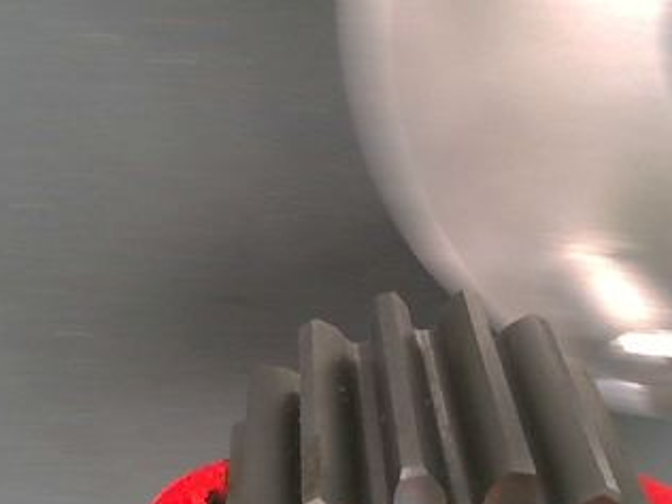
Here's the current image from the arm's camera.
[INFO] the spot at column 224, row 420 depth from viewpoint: 14.8 centimeters
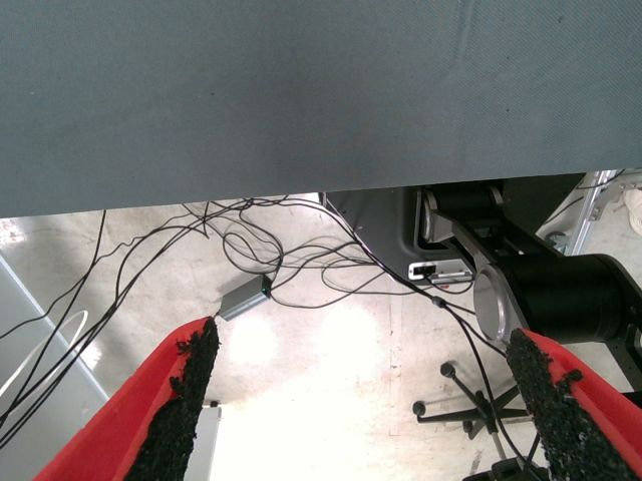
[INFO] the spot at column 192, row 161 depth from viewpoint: 22.3 centimeters
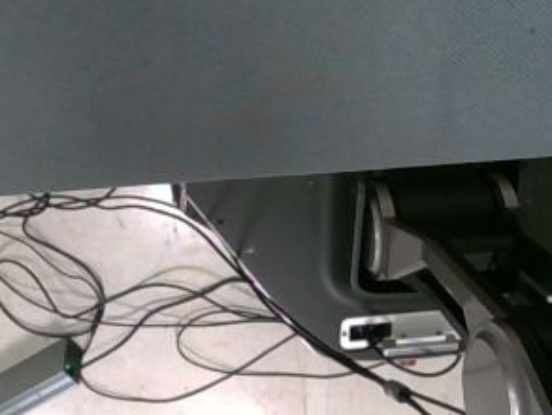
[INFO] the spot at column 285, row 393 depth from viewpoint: 153.3 centimeters
